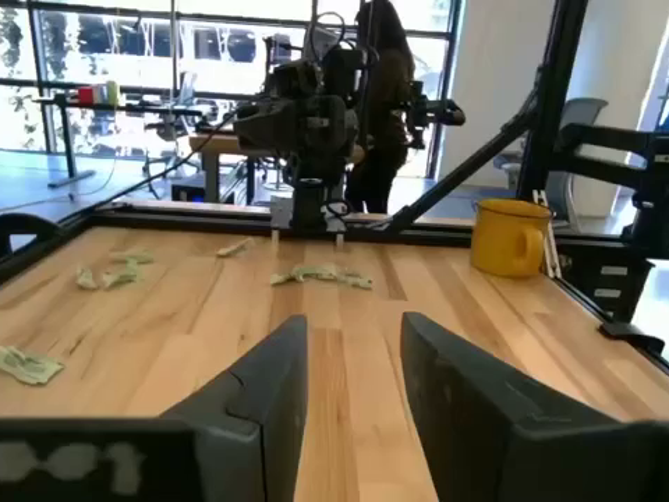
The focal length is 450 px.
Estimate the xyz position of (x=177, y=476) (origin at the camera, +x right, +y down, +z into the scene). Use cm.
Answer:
(-1.2, 1.8, 3.5)

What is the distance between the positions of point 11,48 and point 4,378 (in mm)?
4723

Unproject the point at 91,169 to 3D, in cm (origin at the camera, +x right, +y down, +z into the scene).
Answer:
(-227.3, -76.1, 412.0)

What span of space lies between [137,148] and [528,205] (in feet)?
13.603

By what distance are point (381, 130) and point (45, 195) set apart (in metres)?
2.928

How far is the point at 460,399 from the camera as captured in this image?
0.240ft

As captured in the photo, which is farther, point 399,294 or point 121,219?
point 121,219

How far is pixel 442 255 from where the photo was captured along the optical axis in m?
0.731

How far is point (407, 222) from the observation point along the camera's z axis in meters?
0.770

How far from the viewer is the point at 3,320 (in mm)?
442

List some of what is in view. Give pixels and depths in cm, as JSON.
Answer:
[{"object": "table", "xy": [350, 314], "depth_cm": 52.0}, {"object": "mug", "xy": [512, 234], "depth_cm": 64.2}]

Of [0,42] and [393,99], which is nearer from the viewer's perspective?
[393,99]

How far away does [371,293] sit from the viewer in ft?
1.897

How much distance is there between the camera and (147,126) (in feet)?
12.401

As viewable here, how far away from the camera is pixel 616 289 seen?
0.811m

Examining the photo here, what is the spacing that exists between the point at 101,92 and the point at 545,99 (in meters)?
3.936

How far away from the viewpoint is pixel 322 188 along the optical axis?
73.9cm

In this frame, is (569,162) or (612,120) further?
(612,120)
